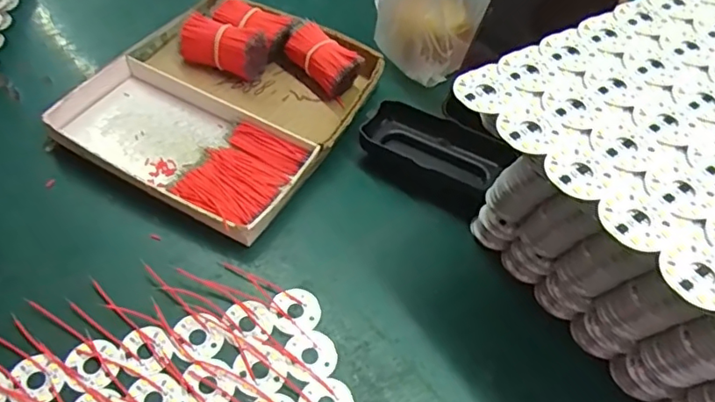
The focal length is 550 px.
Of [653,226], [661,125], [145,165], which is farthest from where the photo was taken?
[145,165]

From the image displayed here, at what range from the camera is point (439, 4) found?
1.457ft

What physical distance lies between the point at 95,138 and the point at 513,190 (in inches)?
11.66

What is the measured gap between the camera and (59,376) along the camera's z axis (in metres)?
0.293

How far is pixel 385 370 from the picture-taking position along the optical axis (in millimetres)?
324

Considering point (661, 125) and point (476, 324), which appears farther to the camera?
point (476, 324)

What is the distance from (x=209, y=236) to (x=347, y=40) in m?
0.210

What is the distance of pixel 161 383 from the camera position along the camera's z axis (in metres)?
0.301

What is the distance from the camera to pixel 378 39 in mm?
483

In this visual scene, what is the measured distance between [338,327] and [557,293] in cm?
13.5

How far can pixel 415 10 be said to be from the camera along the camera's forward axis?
1.449 feet

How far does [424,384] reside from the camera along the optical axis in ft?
1.056

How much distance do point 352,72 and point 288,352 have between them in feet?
0.742

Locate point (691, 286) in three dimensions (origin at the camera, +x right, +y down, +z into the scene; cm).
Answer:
(12.8, 3.3, 22.4)

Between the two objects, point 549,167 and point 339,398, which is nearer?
point 549,167

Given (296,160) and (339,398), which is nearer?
(339,398)

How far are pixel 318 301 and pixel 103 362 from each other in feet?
0.432

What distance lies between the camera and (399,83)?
0.475m

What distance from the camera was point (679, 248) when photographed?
0.768 feet

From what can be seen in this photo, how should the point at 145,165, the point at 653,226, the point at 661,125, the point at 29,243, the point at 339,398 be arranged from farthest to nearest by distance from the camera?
1. the point at 145,165
2. the point at 29,243
3. the point at 339,398
4. the point at 661,125
5. the point at 653,226

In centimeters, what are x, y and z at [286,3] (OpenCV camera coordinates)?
(-7.2, -19.5, 55.1)

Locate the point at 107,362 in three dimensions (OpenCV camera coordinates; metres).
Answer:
(-0.144, 0.093, 0.304)

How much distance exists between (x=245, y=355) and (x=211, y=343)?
2.1cm
